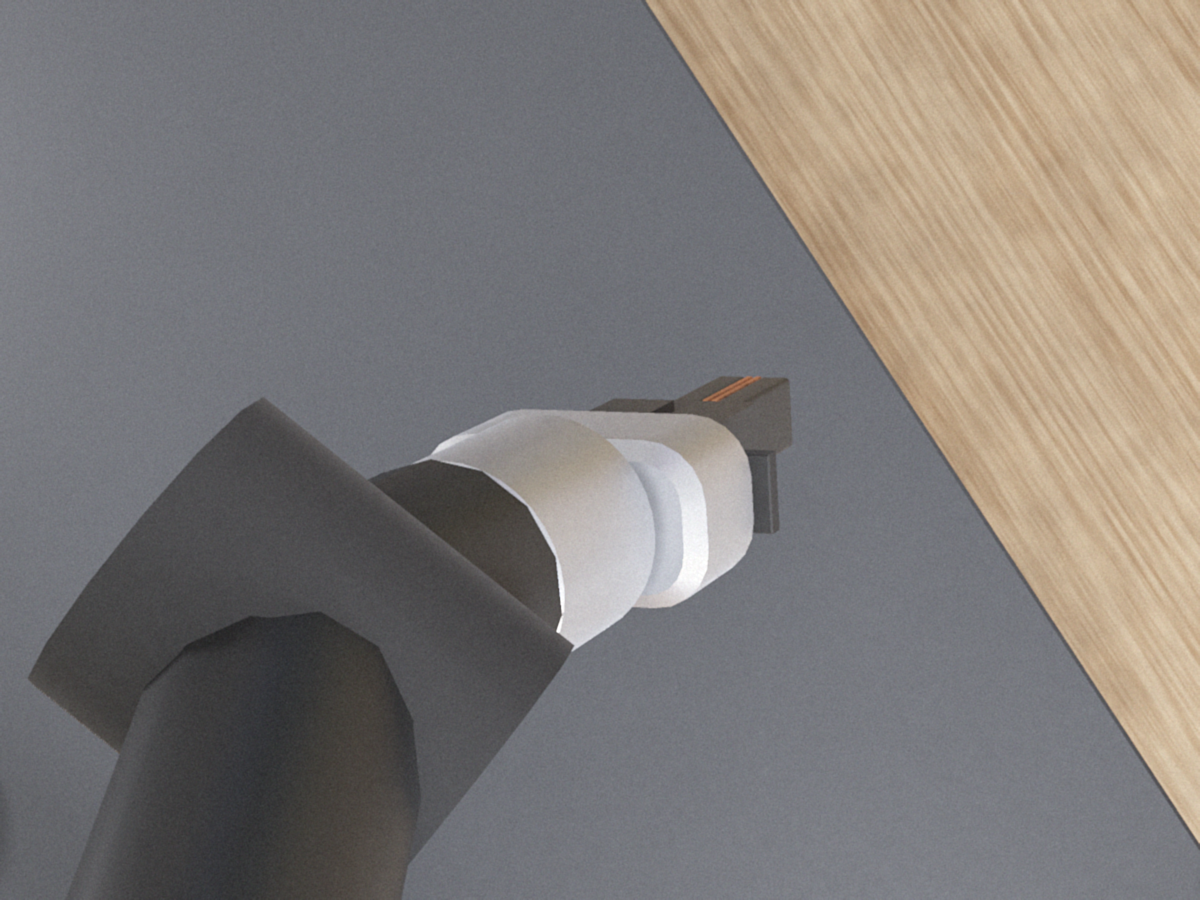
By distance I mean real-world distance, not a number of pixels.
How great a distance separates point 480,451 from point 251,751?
0.17m

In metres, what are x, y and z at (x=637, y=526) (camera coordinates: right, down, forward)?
(0.010, 0.020, 0.716)

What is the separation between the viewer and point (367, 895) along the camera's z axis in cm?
52.9

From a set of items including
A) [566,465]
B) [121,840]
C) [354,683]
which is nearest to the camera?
[121,840]

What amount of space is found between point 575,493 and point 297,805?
0.18m

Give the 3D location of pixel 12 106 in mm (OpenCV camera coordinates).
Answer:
(-253, -148, 1168)

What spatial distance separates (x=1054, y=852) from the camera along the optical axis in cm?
116.8

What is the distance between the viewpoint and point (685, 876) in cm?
116.8

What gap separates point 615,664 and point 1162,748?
1041mm

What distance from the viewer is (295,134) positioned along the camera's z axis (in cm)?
116.8

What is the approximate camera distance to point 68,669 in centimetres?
59.4

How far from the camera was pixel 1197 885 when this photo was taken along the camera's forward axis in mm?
1168

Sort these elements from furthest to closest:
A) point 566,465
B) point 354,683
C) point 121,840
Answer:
point 566,465
point 354,683
point 121,840

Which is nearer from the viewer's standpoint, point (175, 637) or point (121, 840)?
point (121, 840)

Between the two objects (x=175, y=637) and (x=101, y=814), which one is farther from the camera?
(x=175, y=637)

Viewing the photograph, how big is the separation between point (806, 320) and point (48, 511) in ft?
1.10

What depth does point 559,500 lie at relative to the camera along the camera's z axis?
687 mm

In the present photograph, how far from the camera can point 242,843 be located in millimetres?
515

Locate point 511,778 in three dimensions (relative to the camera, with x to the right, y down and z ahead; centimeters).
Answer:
(-3.8, 14.1, 116.8)

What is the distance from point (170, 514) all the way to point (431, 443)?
1.916 feet

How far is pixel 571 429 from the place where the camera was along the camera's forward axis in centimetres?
72.2

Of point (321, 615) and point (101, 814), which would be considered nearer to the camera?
point (101, 814)

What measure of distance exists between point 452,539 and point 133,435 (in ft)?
1.82
